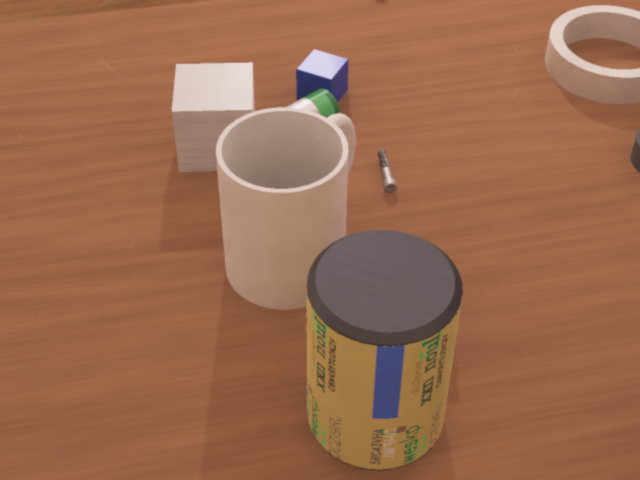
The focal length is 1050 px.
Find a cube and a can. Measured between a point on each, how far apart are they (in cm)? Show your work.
Cube: pixel (322, 75), depth: about 74.4 cm
Can: pixel (380, 347), depth: about 47.1 cm
Gap in the image plane: about 16.7 cm
Depth gap = 74.4 - 47.1 = 27.3 cm
Total distance = sqrt(gap in the image plane^2 + depth gap^2) = sqrt(16.7^2 + 27.3^2) = 32.0 cm
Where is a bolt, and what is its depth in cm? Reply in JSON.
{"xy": [386, 173], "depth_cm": 70.2}
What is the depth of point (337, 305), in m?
0.48
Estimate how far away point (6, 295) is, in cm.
63.2
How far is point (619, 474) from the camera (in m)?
0.55
